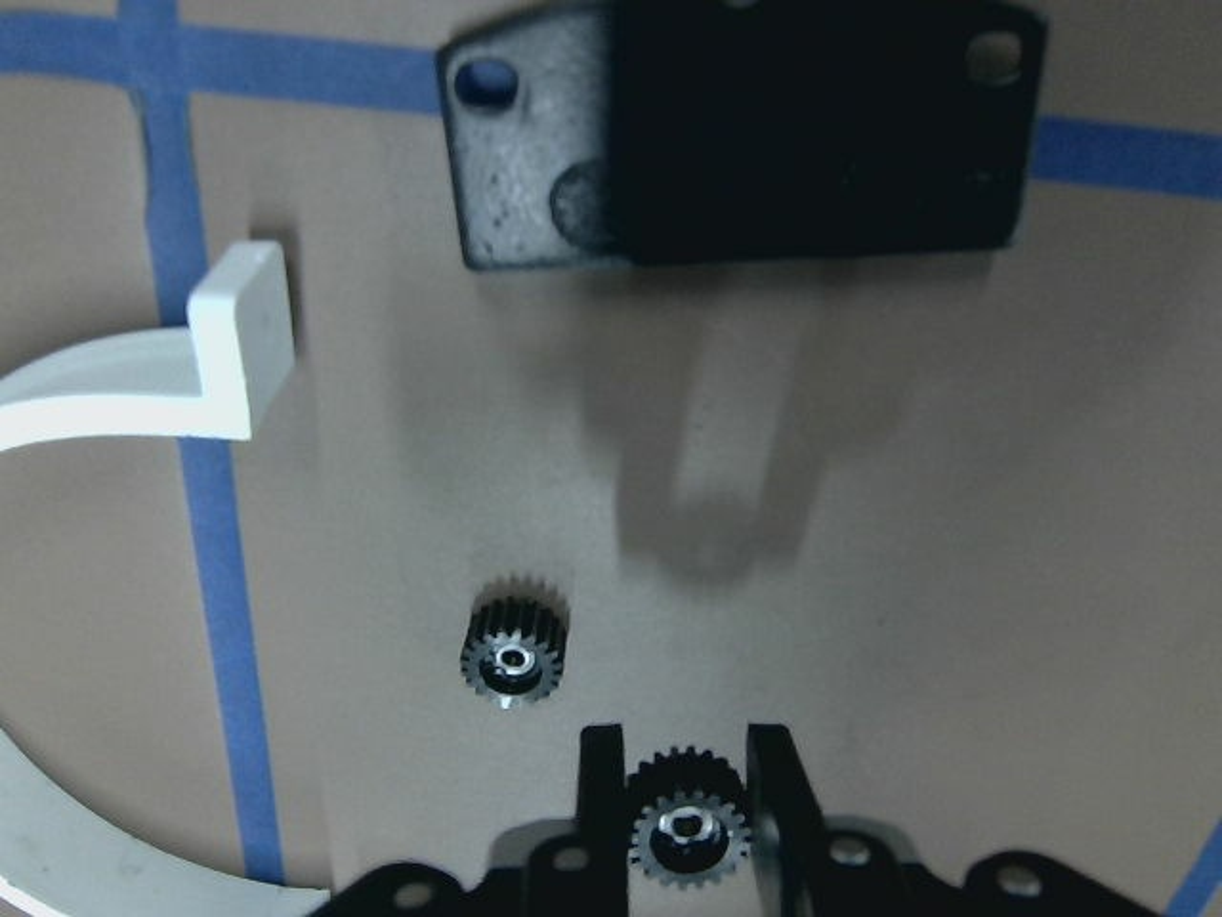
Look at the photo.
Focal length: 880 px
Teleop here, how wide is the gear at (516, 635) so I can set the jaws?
2.0 cm
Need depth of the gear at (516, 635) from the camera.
18.3 cm
